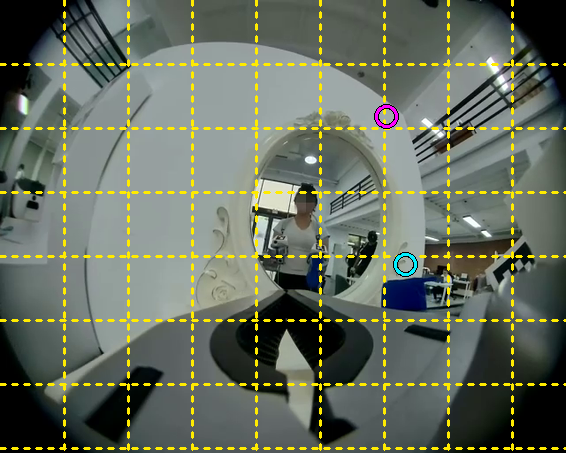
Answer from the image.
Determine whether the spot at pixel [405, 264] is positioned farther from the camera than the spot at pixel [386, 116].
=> no
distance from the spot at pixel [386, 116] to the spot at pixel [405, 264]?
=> 742mm
